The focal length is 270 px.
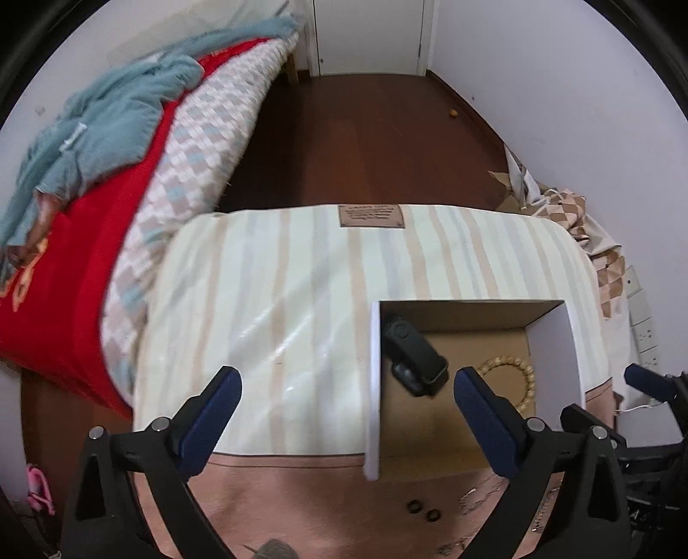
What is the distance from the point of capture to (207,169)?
14.33 inches

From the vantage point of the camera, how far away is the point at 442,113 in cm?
124.2

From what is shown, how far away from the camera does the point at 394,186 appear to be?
949 mm

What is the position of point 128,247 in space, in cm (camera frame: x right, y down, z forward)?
(-28.3, -5.8, 25.3)

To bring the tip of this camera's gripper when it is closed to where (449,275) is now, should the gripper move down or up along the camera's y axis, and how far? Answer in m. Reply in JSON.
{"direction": "up", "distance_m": 0.052}

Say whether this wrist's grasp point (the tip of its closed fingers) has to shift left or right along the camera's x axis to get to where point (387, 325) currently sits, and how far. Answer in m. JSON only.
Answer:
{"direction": "right", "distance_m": 0.030}

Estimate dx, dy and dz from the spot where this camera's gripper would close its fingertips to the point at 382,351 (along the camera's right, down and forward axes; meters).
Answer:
(0.032, 0.017, 0.098)

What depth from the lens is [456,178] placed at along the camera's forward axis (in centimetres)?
97.6

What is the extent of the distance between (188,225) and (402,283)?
0.287 meters

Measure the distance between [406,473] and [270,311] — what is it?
186 millimetres

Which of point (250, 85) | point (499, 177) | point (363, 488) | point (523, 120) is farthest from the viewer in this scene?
point (523, 120)

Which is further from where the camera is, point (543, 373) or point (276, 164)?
point (276, 164)

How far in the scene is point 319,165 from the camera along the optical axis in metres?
1.006

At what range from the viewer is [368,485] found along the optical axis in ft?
0.592

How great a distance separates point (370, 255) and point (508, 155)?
77.3 cm

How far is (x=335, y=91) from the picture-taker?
137.5cm

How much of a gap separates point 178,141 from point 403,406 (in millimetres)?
557

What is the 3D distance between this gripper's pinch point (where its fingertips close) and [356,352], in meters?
0.103

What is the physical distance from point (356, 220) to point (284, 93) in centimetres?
172.6

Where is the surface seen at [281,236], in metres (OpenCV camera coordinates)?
(-0.073, -0.063, 0.288)

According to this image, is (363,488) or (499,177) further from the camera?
(499,177)

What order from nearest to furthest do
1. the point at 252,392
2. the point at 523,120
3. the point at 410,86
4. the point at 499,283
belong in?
the point at 252,392
the point at 499,283
the point at 523,120
the point at 410,86

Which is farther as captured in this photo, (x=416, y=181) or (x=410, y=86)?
(x=410, y=86)

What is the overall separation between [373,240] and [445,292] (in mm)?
95

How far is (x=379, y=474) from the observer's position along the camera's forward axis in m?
0.140

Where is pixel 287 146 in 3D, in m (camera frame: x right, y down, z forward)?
(-0.275, -0.676, 1.076)

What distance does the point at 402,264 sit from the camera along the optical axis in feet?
0.882
